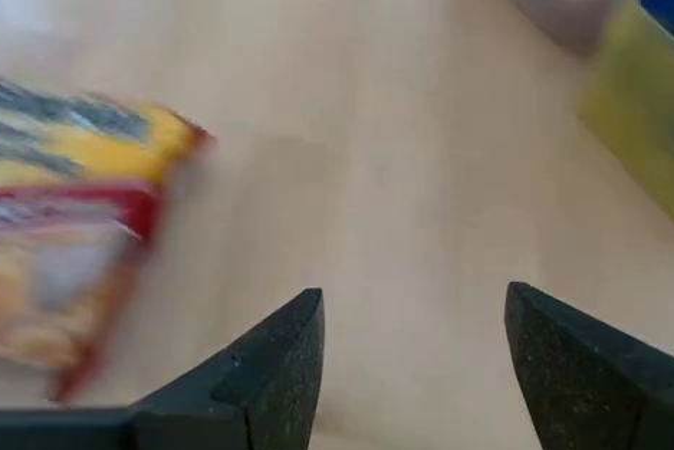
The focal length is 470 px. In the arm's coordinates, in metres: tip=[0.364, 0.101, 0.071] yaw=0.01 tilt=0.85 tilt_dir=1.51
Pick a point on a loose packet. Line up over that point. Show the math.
Loose packet: pixel (9, 249)
Going straight down, the gripper lands at: (377, 381)
Error right in the picture ~ -0.123 m
Error up in the picture ~ 0.029 m
Picture right, in the arm's axes = (cos(yaw), sin(yaw)) = (cos(0.01), sin(0.01)) = (1.000, 0.010)
Picture up, in the arm's axes = (-sin(yaw), cos(yaw)) = (-0.010, 1.000)
Move = error right * picture right + error up * picture up = -0.123 * (1.000, 0.010) + 0.029 * (-0.010, 1.000) = (-0.123, 0.028) m
Target = tip + move = (0.364, 0.101) + (-0.123, 0.028) = (0.241, 0.129) m
Length of the move = sqrt((-0.123)**2 + 0.028**2) = 0.126 m
Lined up already (within 0.02 m)? 0.126 >= 0.02, so no
